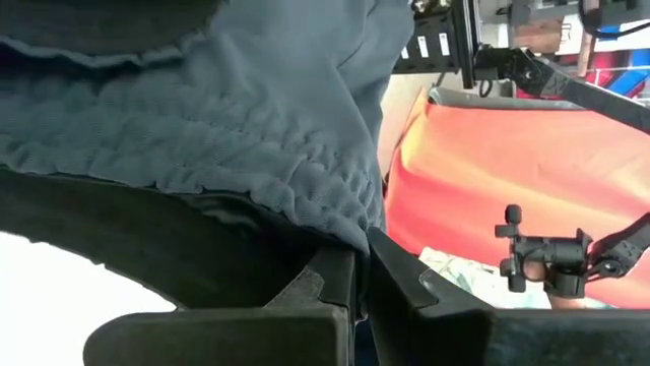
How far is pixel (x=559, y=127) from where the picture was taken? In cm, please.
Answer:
The camera is 212.0 cm from pixel (x=559, y=127).
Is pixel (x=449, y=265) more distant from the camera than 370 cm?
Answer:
no
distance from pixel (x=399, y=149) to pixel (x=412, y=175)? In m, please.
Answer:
They're about 0.247 m apart.
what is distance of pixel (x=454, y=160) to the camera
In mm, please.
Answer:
Its depth is about 2359 mm.
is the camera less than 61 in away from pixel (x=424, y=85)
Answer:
no
